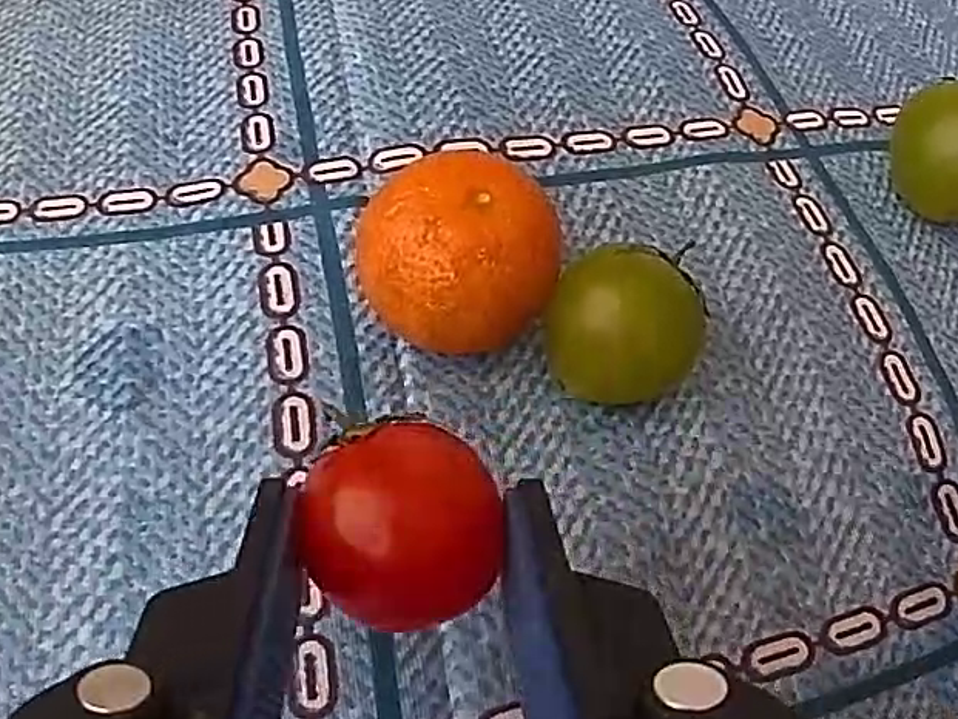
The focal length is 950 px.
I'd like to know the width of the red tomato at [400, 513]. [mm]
25 mm
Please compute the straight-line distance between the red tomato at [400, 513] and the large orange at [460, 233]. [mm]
70 mm
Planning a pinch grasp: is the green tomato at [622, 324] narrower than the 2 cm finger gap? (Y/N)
N
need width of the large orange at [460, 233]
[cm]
3.7 cm
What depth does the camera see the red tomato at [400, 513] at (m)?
0.109 m
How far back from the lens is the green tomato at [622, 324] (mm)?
165 mm
